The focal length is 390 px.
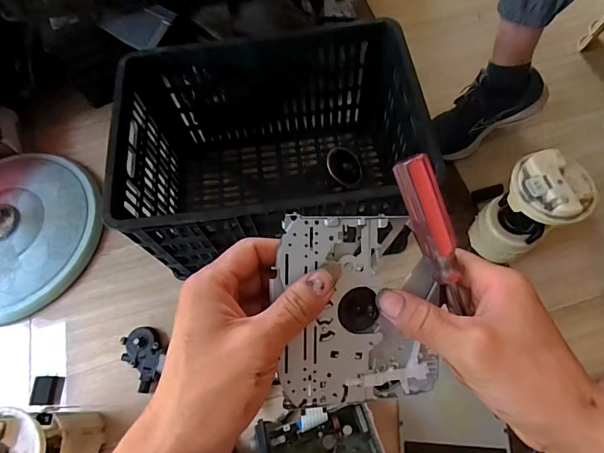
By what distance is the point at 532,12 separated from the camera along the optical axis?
63.1 cm

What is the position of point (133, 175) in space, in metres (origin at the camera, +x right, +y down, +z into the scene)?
(-0.276, -0.083, 0.638)

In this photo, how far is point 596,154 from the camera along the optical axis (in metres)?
0.822

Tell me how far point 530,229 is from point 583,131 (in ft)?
1.230

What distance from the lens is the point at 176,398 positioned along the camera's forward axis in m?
0.198

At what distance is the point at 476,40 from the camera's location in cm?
100.8

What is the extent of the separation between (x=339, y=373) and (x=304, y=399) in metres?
0.028

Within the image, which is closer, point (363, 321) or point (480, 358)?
point (480, 358)

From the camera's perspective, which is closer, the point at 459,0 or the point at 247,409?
the point at 247,409

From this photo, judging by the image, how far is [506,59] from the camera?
2.372 feet

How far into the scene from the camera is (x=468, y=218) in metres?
0.796

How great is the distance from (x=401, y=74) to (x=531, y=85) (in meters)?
0.326

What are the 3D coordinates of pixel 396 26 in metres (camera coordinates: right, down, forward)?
(0.156, -0.331, 0.646)

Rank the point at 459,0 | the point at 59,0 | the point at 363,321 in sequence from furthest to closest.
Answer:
the point at 459,0 > the point at 59,0 > the point at 363,321

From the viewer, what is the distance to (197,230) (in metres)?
0.614

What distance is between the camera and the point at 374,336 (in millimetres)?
262

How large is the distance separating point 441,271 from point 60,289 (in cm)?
79.5

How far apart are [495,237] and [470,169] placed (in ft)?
0.703

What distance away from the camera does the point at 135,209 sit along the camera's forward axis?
24.66 inches

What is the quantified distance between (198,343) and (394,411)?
0.574 meters

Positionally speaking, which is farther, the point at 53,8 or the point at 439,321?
the point at 53,8

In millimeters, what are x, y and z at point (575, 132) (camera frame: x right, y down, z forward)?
(587, -202, 839)

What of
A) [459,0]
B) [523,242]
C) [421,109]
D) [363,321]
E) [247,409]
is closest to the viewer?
[247,409]
